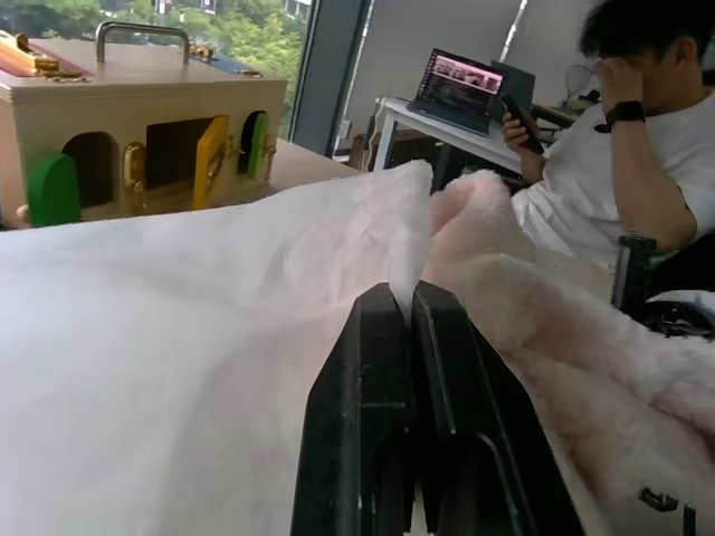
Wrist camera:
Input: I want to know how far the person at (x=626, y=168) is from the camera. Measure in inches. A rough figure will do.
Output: 32
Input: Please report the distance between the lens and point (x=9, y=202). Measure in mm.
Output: 292
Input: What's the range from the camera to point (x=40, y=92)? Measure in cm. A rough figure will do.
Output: 27
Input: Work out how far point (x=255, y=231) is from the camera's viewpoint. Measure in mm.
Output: 147
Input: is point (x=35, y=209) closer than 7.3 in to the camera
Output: No.
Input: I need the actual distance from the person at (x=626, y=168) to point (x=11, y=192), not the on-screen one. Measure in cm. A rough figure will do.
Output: 91
